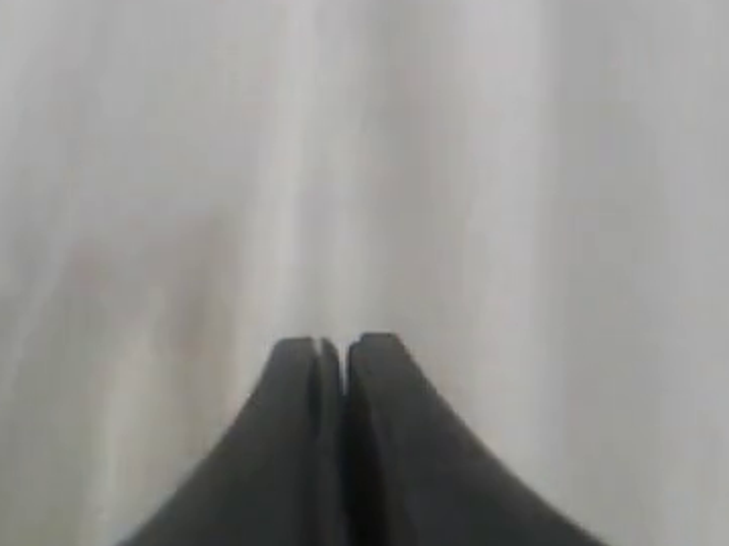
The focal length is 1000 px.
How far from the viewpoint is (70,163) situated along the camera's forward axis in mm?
448

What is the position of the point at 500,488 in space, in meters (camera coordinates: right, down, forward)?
(0.011, 0.017, 0.084)

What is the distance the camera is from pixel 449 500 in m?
0.081

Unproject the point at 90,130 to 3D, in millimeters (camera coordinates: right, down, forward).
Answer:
(-124, -64, 446)

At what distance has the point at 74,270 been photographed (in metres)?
0.452

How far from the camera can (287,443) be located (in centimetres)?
9.1

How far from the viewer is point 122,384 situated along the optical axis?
0.472 m

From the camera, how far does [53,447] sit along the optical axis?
48.2 centimetres

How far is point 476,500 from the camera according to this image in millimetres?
81

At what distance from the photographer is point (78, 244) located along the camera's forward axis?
458mm

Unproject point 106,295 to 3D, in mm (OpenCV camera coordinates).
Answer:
(-120, 10, 464)

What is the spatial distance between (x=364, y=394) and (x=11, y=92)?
1.225 ft

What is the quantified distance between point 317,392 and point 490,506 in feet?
0.089

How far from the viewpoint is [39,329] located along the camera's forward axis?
1.527ft
